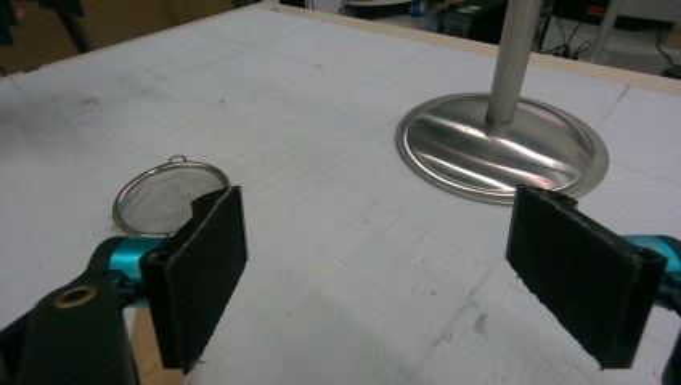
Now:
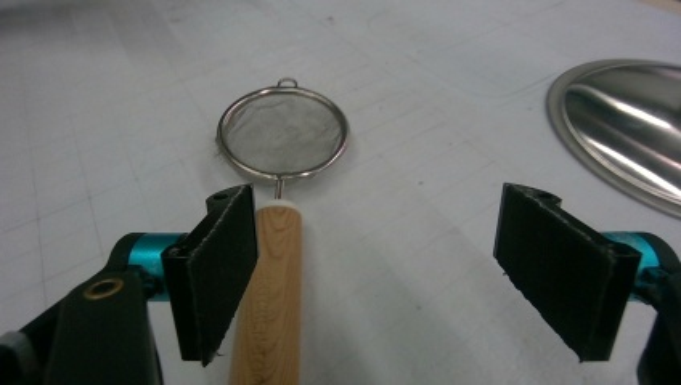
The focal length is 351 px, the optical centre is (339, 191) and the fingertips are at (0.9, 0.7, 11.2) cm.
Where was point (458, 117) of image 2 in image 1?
[325, 161]
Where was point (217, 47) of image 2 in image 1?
[121, 140]
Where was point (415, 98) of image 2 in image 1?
[291, 152]
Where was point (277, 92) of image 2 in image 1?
[164, 168]
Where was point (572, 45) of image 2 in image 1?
[416, 89]
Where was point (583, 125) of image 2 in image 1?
[422, 147]
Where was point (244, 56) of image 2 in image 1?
[146, 144]
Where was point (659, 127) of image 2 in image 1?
[476, 138]
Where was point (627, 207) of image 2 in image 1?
[455, 202]
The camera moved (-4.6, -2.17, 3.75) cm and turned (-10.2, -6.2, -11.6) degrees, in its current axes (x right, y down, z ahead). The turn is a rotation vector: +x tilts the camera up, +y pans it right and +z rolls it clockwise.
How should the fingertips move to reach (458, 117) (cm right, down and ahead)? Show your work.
In image 1: (325, 161)
Lens distortion: small
With the camera's turn undone = (325, 161) rotated by (10.2, 6.2, 11.6) degrees = (376, 98)
Parallax in x = 376 - 458 = -82 px
Pixels from centre = 376 - 339 = 37 px
Depth = (focal length · move right - pixels from centre · move ahead) / parallax = (351 · (-4.6) - 37 · 3.75) / (-82) = (-1614.6 - 138.75) / (-82) = -1753.35 / (-82) = 21.4 cm
Right of the camera = (x - centre x) · depth / focal length = (458 - 339) · 21.4 / 351 = 7.3 cm
Down from the camera = (y - centre y) · depth / focal length = (117 - 191) · 21.4 / 351 = -4.5 cm
From the fingertips = (right, down, depth) - fingertips = (7.3, -4.5, 21.4) - (0.9, 0.7, 11.2) = (6.4, -5.2, 10.2) cm
Would the fingertips close on that exact spot? no
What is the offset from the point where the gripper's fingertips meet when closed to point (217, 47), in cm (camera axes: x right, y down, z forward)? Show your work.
In image 1: (121, 140)
Lens distortion: small
With the camera's turn undone = (121, 140) rotated by (10.2, 6.2, 11.6) degrees = (181, 39)
Parallax in x = 181 - 217 = -36 px
Pixels from centre = 181 - 339 = -158 px
Depth = (focal length · move right - pixels from centre · move ahead) / parallax = (351 · (-4.6) - (-158) · 3.75) / (-36) = (-1614.6 - (-592.5)) / (-36) = -1022.1 / (-36) = 28.4 cm
Right of the camera ≈ -10.0 cm
Down from the camera ≈ -11.8 cm
From the fingertips = (right, down, depth) - fingertips = (-10.0, -11.8, 28.4) - (0.9, 0.7, 11.2) = (-10.9, -12.5, 17.2) cm
Would the fingertips close on that exact spot? no
